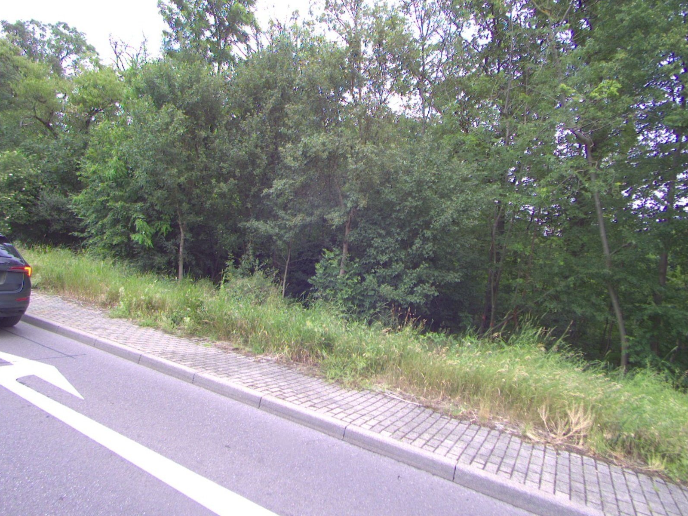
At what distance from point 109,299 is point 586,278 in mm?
10760

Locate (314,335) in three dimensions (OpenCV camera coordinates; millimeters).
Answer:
(-429, 1060, 6014)

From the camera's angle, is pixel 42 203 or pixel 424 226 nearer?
pixel 424 226

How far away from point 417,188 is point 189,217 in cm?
749

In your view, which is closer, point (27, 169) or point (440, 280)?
point (440, 280)

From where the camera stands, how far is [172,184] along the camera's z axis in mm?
12606

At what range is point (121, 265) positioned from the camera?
1402 centimetres

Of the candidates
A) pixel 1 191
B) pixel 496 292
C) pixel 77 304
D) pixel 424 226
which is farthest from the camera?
pixel 1 191

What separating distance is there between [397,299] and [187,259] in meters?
7.94

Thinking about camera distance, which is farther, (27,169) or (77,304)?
(27,169)

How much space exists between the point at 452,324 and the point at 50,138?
18.5m

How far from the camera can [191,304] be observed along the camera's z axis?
23.7 ft

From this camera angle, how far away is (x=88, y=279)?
906cm

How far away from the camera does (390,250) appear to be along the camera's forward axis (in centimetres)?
1046

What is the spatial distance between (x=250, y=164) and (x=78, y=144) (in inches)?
411

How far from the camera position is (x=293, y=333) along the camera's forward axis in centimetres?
614

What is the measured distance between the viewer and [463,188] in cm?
1063

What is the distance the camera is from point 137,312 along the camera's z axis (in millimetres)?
7779

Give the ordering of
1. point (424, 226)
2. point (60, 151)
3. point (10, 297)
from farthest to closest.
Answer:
point (60, 151), point (424, 226), point (10, 297)

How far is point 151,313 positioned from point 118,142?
10.5 metres

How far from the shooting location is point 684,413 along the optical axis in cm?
442

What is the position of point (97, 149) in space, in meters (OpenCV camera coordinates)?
(-9.38, -3.98, 15.75)

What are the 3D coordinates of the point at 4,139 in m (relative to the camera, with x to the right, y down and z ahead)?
(-15.35, -5.16, 18.45)
